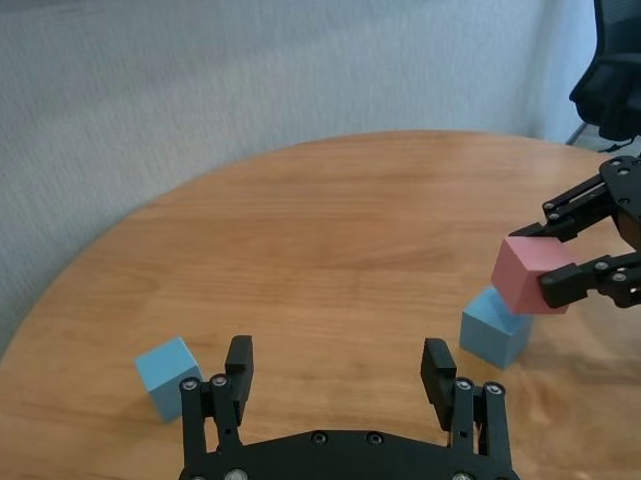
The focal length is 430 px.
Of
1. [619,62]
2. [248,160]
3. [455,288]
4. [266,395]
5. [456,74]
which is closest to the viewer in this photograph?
[266,395]

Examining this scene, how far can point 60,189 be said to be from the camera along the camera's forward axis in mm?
422

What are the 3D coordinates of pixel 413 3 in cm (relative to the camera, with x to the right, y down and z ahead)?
(17.5, -44.6, 80.6)

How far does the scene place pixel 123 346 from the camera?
304 mm

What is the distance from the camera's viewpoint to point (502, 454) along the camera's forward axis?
11.8cm

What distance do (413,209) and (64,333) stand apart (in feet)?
1.042

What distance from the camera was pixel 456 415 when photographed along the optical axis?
132 millimetres

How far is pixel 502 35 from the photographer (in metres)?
1.165

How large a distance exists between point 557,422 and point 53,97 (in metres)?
0.472

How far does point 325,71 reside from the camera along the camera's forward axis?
67.1 cm

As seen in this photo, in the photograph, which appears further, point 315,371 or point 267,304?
point 267,304

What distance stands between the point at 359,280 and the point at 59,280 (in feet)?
0.899

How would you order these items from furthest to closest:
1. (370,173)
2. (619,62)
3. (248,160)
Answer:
(619,62)
(248,160)
(370,173)

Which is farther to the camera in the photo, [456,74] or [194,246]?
[456,74]

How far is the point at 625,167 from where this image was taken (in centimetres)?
23.4

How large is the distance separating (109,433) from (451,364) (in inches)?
8.04

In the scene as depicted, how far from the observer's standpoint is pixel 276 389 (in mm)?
258

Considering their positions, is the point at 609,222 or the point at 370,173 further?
the point at 370,173

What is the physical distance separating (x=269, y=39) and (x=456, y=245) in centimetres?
39.1

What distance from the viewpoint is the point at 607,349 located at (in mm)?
255

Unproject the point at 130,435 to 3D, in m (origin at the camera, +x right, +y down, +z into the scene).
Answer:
(-0.110, 0.113, 0.242)

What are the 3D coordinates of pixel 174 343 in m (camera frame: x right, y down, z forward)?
(-0.088, 0.063, 0.257)

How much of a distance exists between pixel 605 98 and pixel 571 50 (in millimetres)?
389
